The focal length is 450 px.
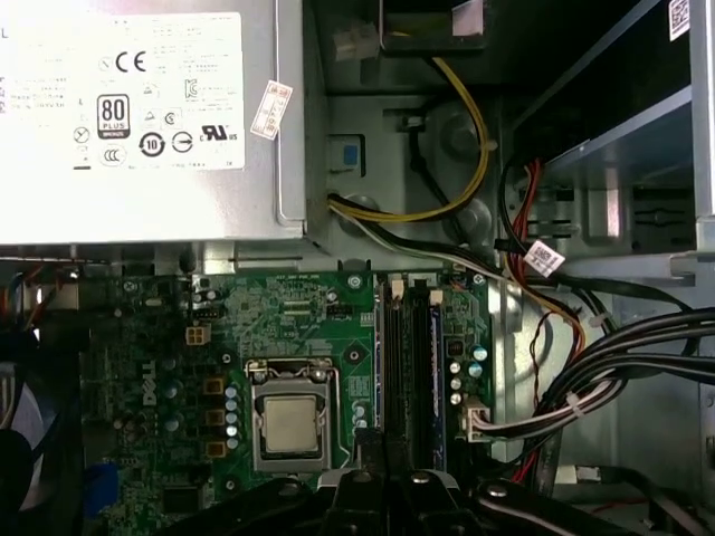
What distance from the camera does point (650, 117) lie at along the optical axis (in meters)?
0.142

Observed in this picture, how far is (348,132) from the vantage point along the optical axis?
0.270 meters

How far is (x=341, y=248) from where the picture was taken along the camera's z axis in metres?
0.269

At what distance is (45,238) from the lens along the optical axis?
120 millimetres

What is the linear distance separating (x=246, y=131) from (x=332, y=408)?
7.18 inches

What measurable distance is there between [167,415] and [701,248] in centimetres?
26.2

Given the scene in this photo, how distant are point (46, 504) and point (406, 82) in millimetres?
272

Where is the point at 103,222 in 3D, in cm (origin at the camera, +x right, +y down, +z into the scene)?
(-6.8, -1.4, 11.9)

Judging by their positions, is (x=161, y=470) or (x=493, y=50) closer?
(x=493, y=50)

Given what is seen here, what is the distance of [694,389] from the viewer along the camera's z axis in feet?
0.912

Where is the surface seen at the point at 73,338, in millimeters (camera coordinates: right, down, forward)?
(-137, 32, 213)

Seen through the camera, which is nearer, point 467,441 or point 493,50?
point 493,50

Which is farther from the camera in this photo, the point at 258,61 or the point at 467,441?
the point at 467,441

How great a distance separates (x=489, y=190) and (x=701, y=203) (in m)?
0.156

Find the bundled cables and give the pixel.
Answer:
(625,357)

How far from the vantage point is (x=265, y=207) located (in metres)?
0.119

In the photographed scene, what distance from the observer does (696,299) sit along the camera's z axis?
224 millimetres

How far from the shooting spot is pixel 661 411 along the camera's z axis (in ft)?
0.910
